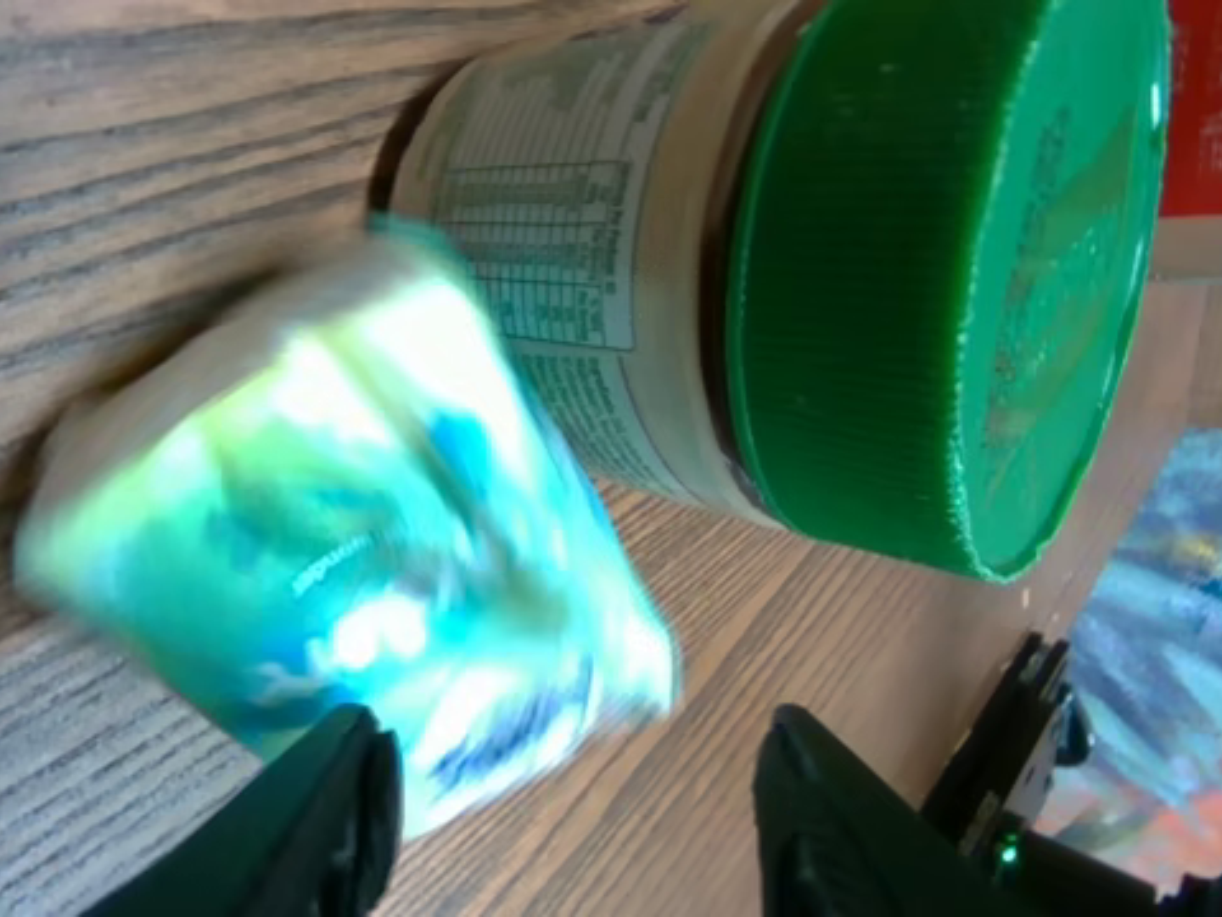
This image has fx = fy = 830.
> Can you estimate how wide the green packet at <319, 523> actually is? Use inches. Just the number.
2.1
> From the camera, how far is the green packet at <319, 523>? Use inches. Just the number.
3.6
